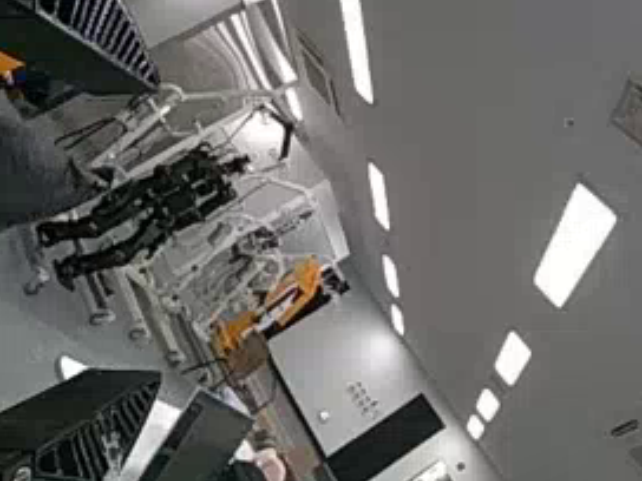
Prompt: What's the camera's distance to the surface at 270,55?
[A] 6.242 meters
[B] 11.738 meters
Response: A

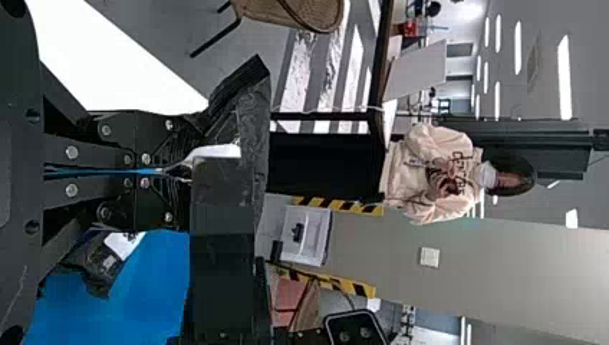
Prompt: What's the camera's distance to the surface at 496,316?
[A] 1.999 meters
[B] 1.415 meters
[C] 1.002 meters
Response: A

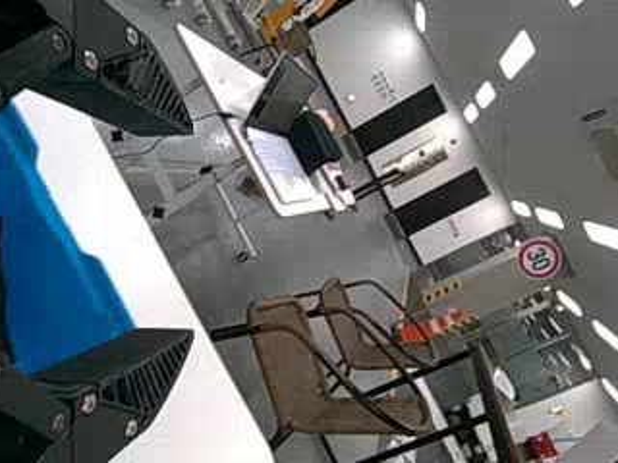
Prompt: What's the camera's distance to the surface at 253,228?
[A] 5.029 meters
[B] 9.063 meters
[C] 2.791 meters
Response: C

